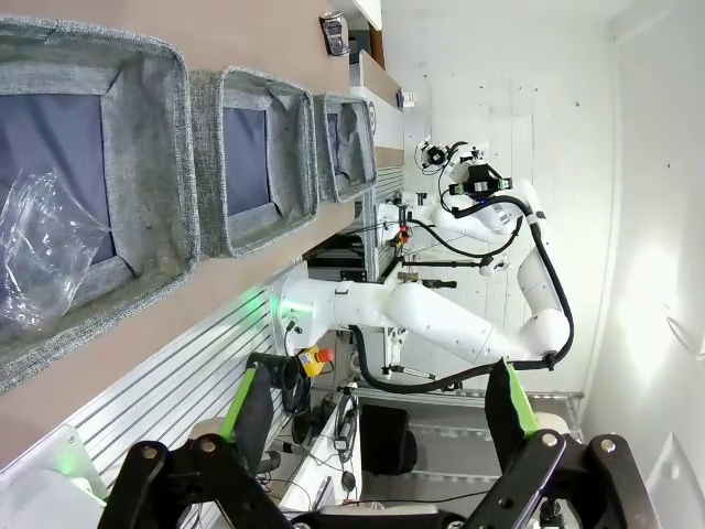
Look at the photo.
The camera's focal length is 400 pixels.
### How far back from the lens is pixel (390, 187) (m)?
Close to 2.462 m.

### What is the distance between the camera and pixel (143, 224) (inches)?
14.4 in or so.

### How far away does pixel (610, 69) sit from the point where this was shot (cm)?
The depth is 273.8 cm.

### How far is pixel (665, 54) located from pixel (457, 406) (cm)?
Straight line: 334.9 cm.

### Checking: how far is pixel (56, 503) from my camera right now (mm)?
308 mm, roughly.

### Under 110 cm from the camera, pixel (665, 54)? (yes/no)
no

